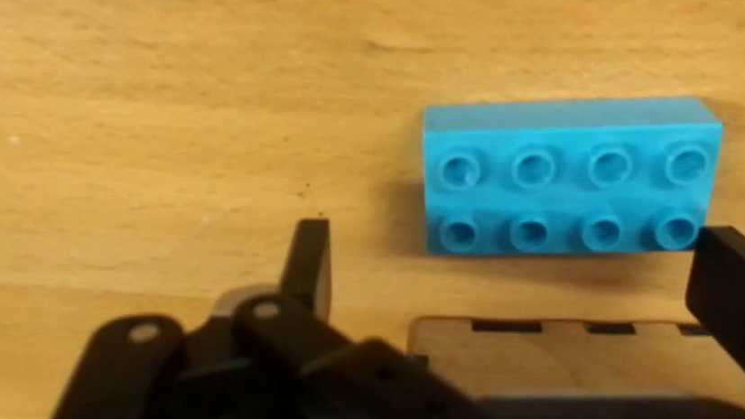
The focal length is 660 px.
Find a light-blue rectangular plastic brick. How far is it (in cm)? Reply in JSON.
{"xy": [570, 194], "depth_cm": 15.6}
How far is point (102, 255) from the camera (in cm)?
19.5
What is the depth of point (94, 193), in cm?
18.6
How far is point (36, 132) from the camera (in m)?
0.178
